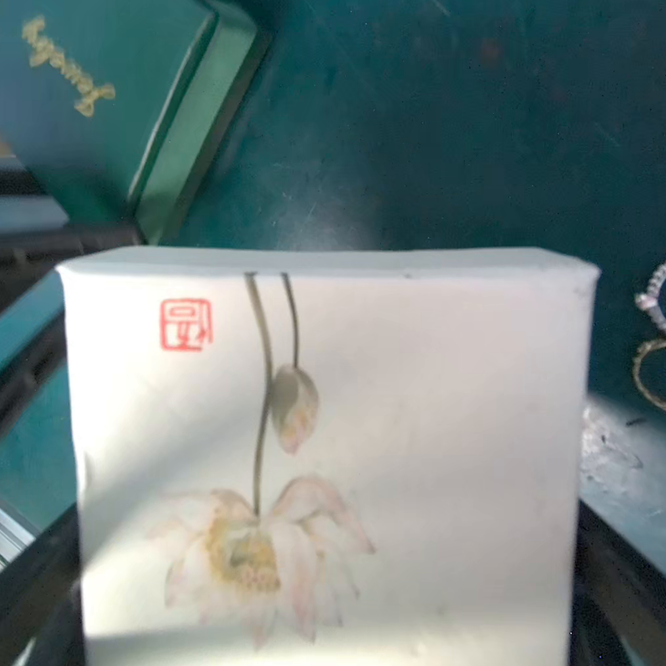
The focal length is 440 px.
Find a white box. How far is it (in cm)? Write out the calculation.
Location: (391, 556)
Edge pixels: (77, 462), (577, 464)
Span in pixels = sqrt((577 - 77)^2 + (464 - 462)^2) = 500 px
Physical span ≈ 7.9 cm
Distance = focal length * physical span / span in pixels = 440 * 7.9 / 500 = 7.0 cm
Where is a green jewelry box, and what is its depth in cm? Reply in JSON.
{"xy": [125, 47], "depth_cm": 12.7}
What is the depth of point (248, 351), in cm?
6.8
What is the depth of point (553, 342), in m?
0.068
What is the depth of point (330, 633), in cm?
7.0
